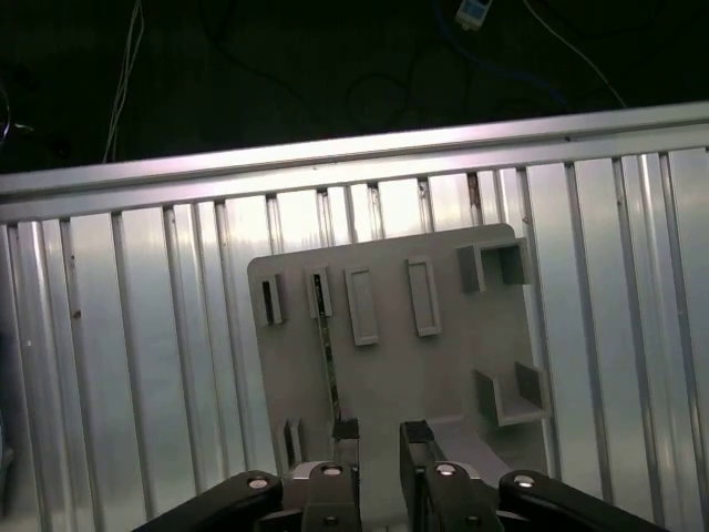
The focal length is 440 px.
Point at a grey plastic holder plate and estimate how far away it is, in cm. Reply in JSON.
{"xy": [427, 316], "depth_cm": 32.7}
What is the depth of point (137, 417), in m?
0.335
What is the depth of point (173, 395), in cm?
33.6
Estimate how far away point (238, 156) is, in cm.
33.8
